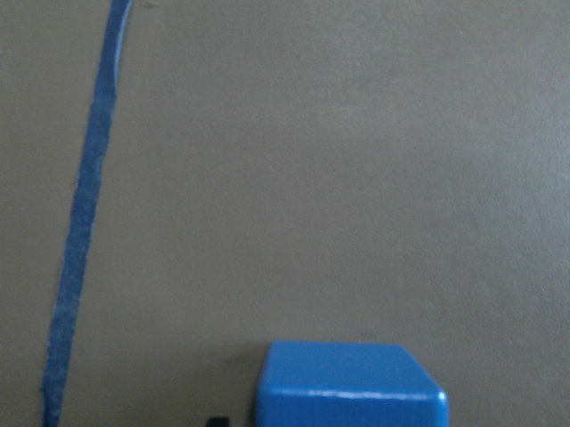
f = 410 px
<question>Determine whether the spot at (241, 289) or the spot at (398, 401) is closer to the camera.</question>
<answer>the spot at (398, 401)</answer>
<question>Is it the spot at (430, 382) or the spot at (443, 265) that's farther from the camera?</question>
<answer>the spot at (443, 265)</answer>
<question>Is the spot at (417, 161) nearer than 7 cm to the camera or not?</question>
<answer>no</answer>
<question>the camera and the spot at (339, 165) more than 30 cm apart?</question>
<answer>no</answer>
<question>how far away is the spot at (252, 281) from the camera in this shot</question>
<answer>roughly 15.7 cm</answer>
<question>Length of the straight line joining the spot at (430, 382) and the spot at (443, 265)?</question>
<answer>roughly 5.6 cm</answer>
